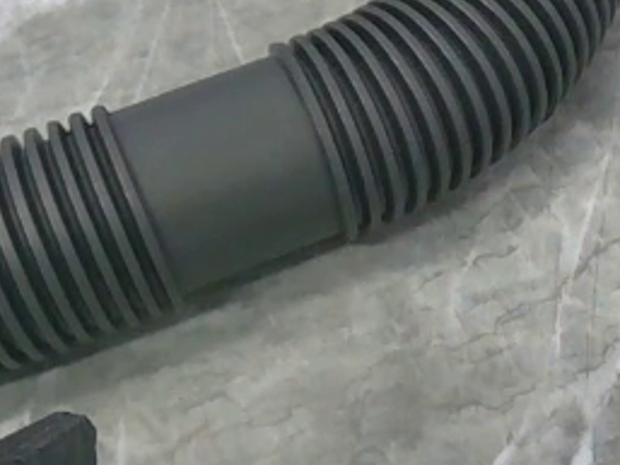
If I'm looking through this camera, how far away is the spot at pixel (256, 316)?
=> About 24.0 centimeters from the camera.
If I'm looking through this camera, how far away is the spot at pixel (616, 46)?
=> About 27.1 centimeters from the camera.
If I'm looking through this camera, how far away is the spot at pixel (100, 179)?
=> About 21.0 centimeters from the camera.
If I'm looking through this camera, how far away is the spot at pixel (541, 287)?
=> About 23.5 centimeters from the camera.
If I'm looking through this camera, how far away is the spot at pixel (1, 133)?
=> About 27.7 centimeters from the camera.
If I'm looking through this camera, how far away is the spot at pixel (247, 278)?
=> About 24.5 centimeters from the camera.
